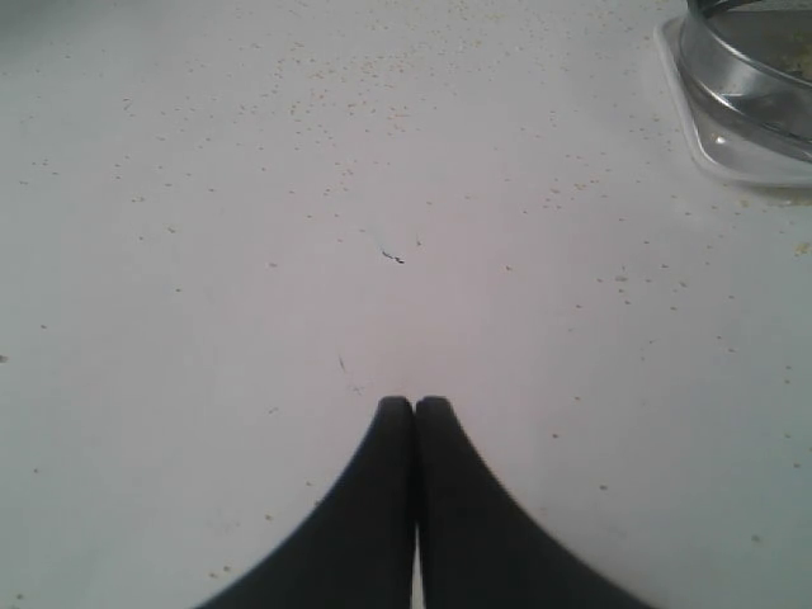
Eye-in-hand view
How far does the hand need to go straight ahead to be even with the tray at (711, 141)? Use inches. Roughly is fine.
approx. 11 in
Lateral offset, tool tip to the tray at (711, 141)? Use inches. Roughly is fine.
7 in right
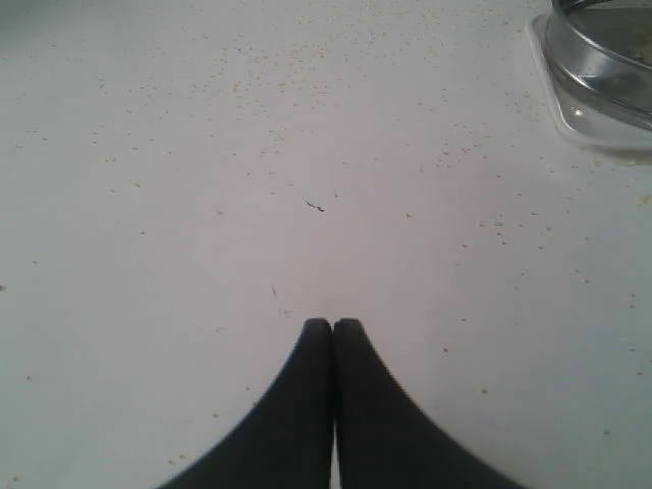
How far does the hand need to go straight ahead to be even with the sieve at (600, 52)? Use inches. Roughly is fine.
approx. 10 in
Lateral offset, tool tip to the sieve at (600, 52)? Use inches. Roughly is fine.
7 in right
